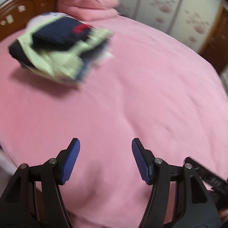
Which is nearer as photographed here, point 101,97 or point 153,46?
point 101,97

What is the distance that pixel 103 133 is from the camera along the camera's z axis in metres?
0.268

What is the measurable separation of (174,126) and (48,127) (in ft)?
1.273

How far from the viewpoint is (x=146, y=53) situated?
0.544 metres

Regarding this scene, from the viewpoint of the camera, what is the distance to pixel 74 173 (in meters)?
0.205

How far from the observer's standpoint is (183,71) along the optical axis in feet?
1.774

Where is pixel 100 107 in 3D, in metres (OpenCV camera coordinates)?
(-0.037, -0.018, 0.305)

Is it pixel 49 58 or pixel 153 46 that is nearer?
pixel 49 58

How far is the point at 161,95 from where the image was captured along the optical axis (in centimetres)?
37.6

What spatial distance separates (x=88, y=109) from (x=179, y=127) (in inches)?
12.28

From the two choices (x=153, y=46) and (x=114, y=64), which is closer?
(x=114, y=64)

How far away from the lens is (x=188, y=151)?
290mm

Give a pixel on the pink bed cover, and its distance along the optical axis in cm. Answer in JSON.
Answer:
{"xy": [126, 98], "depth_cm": 33.9}

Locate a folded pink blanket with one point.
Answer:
[89, 10]

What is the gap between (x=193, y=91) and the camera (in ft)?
1.492

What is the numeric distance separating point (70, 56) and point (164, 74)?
1.393 ft

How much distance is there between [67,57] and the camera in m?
0.237

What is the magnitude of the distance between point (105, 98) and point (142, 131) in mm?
147

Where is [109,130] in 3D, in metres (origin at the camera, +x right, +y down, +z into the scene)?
(-0.011, 0.042, 0.275)
